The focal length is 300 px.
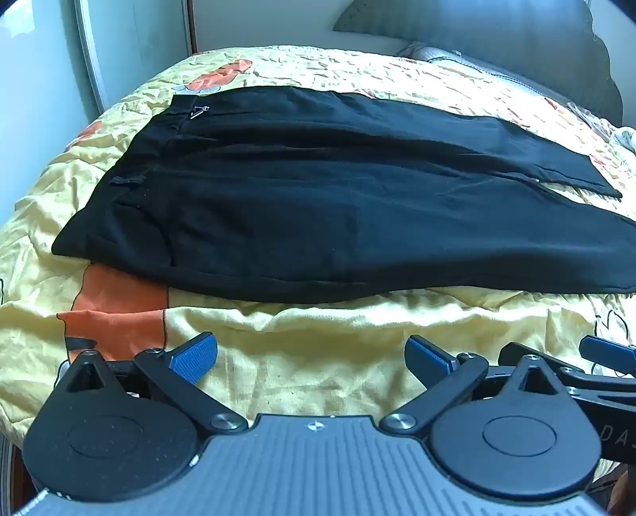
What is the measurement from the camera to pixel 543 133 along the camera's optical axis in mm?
430

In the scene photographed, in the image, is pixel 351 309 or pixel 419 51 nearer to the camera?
pixel 351 309

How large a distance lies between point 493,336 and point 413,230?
9.8cm

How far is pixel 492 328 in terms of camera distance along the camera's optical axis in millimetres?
168

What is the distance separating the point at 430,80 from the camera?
0.522 meters

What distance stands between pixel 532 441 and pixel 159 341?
17.5 centimetres

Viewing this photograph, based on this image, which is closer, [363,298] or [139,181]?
[363,298]

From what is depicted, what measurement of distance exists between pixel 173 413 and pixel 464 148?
1.153ft

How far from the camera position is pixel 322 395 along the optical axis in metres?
0.146

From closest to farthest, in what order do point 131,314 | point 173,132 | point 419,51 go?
point 131,314, point 173,132, point 419,51

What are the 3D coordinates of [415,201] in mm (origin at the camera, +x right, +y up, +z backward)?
(87, 56, -243)

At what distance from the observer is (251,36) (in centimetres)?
115.0

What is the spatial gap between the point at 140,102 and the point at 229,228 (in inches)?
14.79

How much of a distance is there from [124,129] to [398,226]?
1.209ft

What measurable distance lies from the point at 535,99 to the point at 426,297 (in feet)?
3.150

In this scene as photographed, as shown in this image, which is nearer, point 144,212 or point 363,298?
point 363,298

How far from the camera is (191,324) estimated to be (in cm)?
15.8

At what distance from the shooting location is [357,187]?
247mm

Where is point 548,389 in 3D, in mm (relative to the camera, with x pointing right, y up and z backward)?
(76, -40, -68)

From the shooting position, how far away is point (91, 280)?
0.174m

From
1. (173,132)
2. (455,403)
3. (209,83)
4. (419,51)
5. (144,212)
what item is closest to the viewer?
(455,403)

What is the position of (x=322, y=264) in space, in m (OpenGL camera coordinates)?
(0.004, 0.002, -0.187)

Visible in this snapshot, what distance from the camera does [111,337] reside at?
0.493ft
